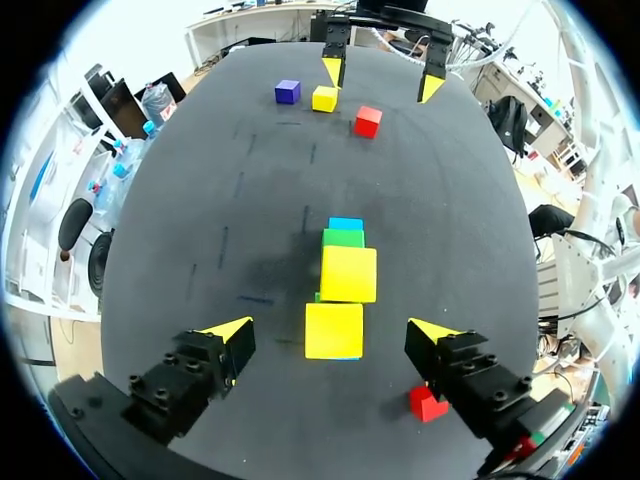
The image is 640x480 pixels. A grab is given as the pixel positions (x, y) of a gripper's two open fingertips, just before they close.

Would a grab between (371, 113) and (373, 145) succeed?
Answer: Yes

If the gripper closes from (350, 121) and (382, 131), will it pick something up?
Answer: Yes

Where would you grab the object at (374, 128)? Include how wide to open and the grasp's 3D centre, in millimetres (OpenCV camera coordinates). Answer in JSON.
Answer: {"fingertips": [[348, 121], [383, 132]], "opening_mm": 52, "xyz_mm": [51, -164, 256]}

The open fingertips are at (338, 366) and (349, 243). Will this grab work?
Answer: Yes

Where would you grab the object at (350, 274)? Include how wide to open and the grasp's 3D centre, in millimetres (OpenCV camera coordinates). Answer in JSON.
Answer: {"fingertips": [[292, 298], [376, 308]], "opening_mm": 58, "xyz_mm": [4, 40, 137]}

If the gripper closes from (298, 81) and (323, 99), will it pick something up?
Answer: No

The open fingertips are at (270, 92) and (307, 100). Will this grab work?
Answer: Yes

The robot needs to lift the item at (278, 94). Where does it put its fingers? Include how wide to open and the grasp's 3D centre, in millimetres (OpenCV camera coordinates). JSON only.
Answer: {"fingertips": [[273, 94], [303, 98]], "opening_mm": 53, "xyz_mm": [-65, -236, 270]}

